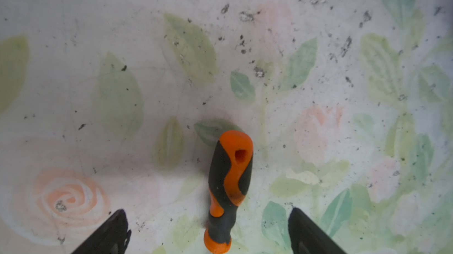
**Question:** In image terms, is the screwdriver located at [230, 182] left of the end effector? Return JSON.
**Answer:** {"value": false}

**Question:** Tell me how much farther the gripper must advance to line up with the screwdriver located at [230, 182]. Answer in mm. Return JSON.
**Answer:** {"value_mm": 18}

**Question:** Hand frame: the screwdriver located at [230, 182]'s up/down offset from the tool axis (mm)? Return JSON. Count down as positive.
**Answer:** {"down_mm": -8}

